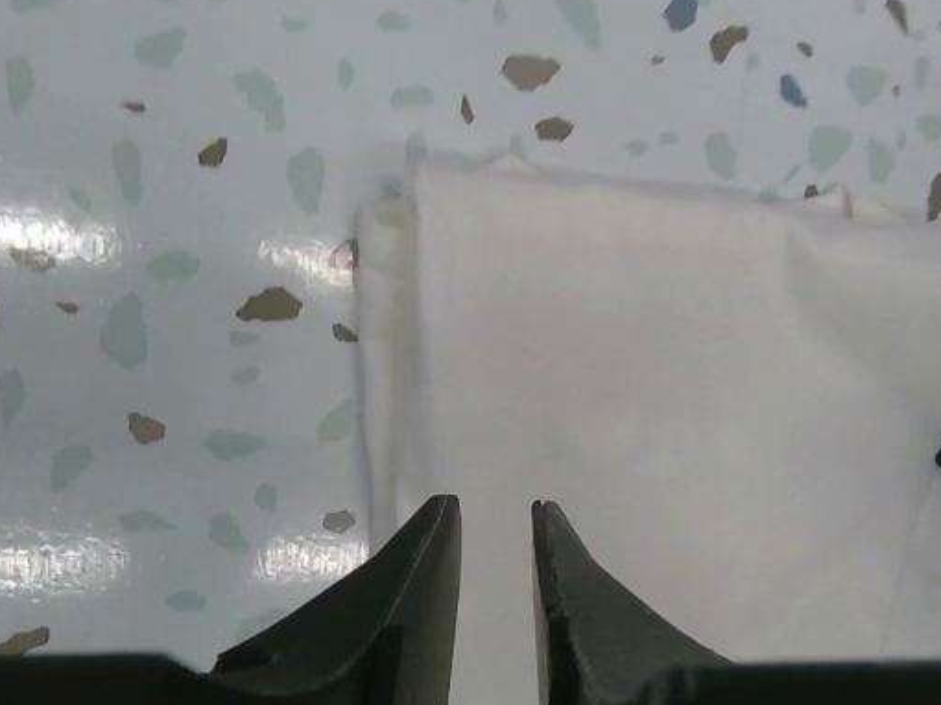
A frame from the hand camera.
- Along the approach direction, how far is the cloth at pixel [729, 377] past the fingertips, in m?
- 0.104 metres
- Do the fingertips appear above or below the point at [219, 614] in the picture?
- above
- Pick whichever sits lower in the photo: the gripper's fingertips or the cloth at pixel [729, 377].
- the gripper's fingertips
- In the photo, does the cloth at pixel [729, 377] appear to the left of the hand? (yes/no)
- no
